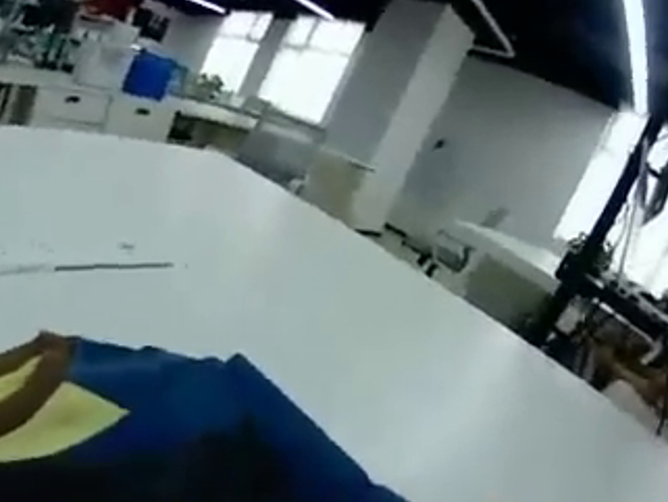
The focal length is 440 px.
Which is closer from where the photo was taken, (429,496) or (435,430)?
(429,496)

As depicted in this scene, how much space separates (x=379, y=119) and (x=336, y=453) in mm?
4327

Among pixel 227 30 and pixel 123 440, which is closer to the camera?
pixel 123 440

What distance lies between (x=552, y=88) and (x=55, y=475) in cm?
531.8

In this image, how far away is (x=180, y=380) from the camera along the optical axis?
0.772 ft

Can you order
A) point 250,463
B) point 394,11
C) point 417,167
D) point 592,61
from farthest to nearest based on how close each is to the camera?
point 417,167 > point 394,11 > point 592,61 > point 250,463

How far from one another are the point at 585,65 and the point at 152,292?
4923 millimetres

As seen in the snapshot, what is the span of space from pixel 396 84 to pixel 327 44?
6.362ft

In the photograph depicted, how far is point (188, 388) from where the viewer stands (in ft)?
0.760

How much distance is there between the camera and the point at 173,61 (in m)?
2.283

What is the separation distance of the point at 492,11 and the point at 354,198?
8.122ft

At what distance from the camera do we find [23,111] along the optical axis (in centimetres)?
182.7

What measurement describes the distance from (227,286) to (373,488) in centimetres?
24.5

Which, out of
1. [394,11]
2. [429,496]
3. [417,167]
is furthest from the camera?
[417,167]

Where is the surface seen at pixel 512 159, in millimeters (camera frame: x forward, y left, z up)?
(4596, -1958, 1091)

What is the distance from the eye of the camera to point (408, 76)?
412.9cm

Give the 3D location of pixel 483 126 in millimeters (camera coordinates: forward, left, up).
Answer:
(4797, -1687, 1509)

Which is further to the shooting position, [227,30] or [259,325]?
[227,30]

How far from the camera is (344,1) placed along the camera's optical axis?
511.7cm

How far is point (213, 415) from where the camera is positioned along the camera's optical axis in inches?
8.53

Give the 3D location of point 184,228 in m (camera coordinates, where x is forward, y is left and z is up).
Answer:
(0.488, 0.172, 0.031)

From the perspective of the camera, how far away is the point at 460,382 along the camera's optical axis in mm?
389

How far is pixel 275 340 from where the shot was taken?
33.5 cm
